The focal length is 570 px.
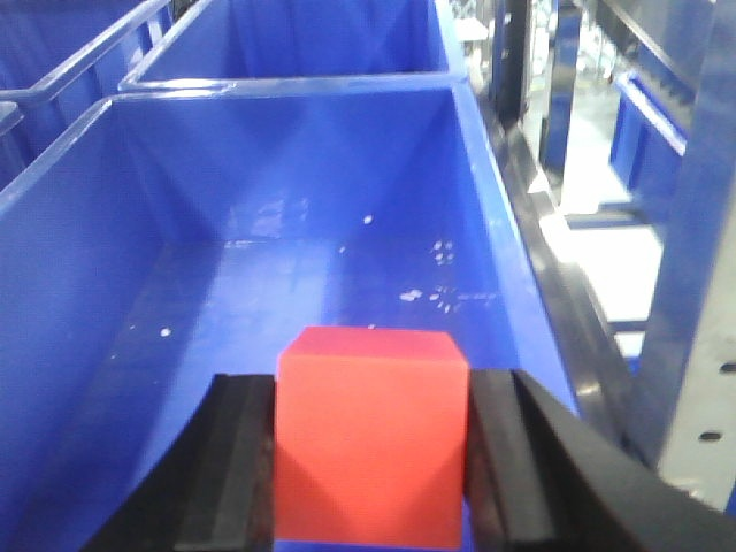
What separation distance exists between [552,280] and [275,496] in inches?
18.72

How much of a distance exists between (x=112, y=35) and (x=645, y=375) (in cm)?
69.4

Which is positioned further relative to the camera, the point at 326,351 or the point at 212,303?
the point at 212,303

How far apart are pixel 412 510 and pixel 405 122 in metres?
0.473

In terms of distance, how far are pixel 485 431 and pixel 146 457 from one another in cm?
38.9

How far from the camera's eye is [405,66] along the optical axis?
100.4 centimetres

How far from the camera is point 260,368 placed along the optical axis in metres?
0.479

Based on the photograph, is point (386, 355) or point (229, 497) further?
point (386, 355)

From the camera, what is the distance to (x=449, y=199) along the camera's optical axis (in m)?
0.557

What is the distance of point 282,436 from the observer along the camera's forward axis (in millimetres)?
101

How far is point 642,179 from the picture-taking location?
955 millimetres

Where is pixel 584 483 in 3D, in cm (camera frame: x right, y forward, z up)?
(2.8, 7.5, -3.0)

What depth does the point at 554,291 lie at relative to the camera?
0.526 m

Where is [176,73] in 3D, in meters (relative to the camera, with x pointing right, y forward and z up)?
(-0.224, 0.669, 0.214)

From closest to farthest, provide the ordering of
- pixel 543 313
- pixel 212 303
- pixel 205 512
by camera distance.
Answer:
1. pixel 205 512
2. pixel 543 313
3. pixel 212 303

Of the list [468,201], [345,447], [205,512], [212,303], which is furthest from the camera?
[212,303]

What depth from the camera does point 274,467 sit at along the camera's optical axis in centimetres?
10.2

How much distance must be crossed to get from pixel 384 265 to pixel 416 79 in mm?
181

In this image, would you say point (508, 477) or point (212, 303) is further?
point (212, 303)

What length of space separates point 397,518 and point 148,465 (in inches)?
14.50

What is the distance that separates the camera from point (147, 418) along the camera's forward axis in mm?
445

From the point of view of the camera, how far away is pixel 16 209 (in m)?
0.396

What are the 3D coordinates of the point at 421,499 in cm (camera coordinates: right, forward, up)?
(0.9, 10.3, -4.4)
